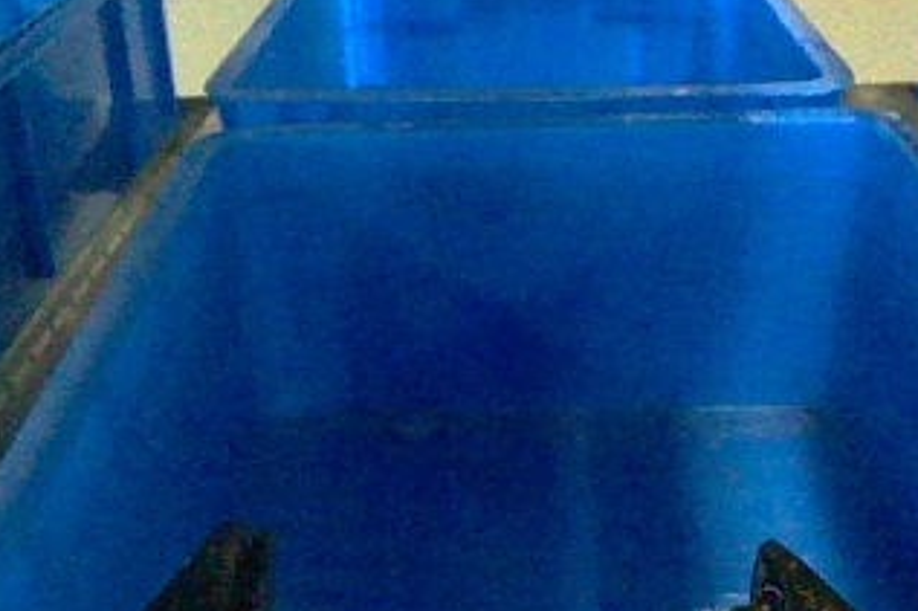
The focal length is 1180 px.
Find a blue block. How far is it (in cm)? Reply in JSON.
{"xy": [453, 50], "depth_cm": 96.2}
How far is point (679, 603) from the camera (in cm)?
48.1
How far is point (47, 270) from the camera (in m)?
0.722
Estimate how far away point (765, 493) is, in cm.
52.9
